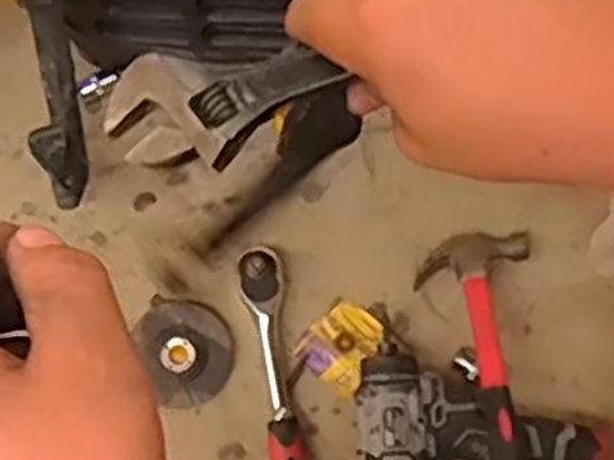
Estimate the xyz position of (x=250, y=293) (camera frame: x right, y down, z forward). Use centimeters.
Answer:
(-4.9, 5.6, 83.5)

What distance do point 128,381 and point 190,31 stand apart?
582 mm

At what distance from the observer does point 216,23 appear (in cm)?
79.7

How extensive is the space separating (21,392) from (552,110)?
178mm

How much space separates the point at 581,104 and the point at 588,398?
61.1cm

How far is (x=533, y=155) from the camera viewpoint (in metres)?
0.309

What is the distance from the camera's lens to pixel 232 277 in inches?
33.92

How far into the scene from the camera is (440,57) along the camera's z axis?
1.020 ft

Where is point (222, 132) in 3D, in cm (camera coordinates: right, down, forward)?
(-3.2, -3.7, 37.2)

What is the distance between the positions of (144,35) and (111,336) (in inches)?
23.65

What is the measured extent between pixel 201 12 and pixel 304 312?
274 millimetres

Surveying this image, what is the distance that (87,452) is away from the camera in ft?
0.750

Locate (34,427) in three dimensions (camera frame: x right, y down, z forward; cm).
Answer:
(-6.4, 4.6, 22.6)

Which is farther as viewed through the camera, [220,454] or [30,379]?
[220,454]

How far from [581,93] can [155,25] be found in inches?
21.85

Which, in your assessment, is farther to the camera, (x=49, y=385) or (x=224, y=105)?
(x=224, y=105)

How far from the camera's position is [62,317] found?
0.249 metres

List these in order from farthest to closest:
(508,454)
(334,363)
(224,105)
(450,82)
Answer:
(334,363) → (508,454) → (224,105) → (450,82)

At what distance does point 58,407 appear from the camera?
0.230m

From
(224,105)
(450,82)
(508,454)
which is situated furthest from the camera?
(508,454)

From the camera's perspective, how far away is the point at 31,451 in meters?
0.223

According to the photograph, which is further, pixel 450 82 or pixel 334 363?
pixel 334 363

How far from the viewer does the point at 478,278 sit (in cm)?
83.9
